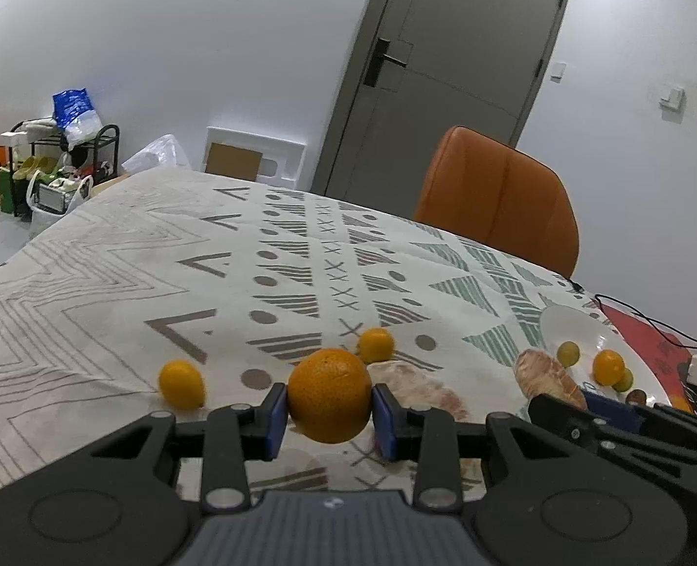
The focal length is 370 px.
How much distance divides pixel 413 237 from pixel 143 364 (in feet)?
1.17

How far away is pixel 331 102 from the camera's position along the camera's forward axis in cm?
147.1

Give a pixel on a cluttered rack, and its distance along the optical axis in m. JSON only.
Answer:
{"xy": [67, 160], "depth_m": 1.270}

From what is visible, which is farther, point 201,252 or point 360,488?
point 201,252

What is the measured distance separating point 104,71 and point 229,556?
77.22 inches

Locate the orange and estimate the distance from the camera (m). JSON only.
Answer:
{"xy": [329, 395], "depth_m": 0.128}

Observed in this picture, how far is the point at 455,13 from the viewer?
1254mm

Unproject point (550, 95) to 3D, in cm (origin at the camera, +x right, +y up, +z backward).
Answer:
(94.8, 88.7, -134.3)

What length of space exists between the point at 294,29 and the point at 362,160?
69.1 cm

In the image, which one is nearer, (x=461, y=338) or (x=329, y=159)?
(x=461, y=338)

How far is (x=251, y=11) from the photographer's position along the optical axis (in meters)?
1.21

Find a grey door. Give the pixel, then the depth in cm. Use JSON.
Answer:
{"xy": [438, 87], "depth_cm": 145.1}

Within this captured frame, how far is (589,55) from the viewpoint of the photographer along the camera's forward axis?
42.03 inches

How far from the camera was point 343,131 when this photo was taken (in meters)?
1.54

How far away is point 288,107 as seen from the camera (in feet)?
4.82

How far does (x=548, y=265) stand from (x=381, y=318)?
71.0 cm

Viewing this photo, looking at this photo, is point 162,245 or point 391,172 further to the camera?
point 391,172

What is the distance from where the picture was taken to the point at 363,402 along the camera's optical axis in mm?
133

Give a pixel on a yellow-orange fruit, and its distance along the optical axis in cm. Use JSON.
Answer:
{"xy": [182, 383], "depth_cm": 16.4}

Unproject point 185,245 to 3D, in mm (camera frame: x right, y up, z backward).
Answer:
(-141, 34, -293)

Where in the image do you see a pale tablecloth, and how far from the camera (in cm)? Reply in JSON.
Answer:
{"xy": [116, 282], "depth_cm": 22.3}

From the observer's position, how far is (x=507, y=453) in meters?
0.07
